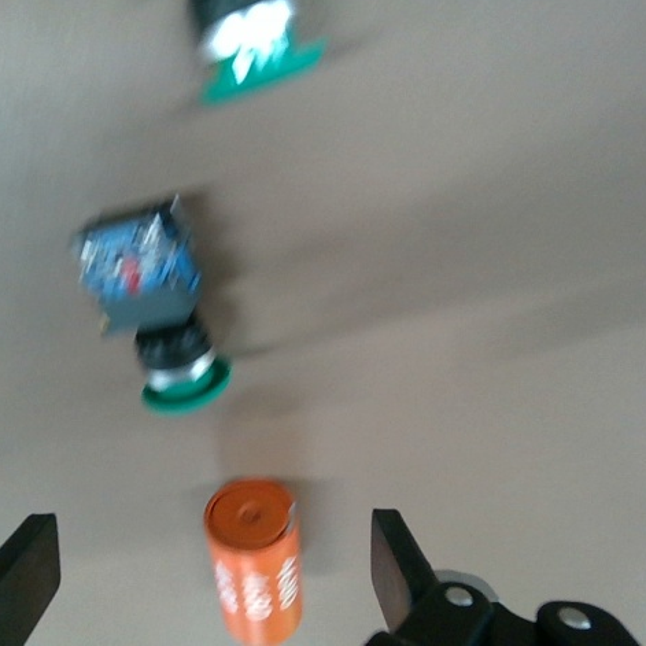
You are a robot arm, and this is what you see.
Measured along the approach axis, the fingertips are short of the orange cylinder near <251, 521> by 85 millimetres.
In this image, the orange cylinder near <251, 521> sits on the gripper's right.
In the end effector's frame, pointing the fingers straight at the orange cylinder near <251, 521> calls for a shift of 10 millimetres to the right and 40 millimetres down.
